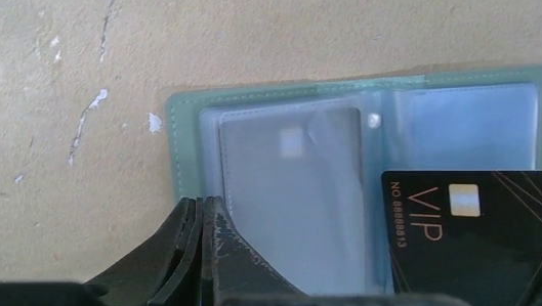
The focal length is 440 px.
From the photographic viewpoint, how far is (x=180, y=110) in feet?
0.530

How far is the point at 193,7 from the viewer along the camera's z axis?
15.6cm

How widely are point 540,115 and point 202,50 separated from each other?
14.5 centimetres

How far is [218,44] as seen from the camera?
0.527ft

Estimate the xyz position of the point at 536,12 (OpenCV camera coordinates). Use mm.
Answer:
(108, -58, 189)

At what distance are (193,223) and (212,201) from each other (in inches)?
0.91

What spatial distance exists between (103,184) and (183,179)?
1.17 inches

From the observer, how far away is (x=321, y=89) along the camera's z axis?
0.172 m

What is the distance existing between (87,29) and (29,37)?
20mm

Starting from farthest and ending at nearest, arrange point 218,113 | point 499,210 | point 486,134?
point 486,134, point 218,113, point 499,210

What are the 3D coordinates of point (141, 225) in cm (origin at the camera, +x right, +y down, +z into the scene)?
(-5.0, 2.8, 16.6)

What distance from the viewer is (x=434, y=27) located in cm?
17.9

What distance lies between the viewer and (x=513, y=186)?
5.54 inches

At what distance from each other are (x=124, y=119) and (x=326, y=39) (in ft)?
0.269

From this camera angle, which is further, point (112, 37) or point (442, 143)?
point (442, 143)

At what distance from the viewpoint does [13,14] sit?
142 millimetres

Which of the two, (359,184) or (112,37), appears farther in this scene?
(359,184)

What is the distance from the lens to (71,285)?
0.032 m

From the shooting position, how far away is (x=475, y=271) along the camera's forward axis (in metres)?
0.153

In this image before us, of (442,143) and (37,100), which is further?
(442,143)

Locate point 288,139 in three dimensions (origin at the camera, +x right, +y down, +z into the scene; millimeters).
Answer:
(6, -5, 173)

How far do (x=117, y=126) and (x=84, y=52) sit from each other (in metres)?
0.029

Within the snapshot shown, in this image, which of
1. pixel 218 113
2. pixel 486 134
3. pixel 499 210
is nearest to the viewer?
pixel 499 210
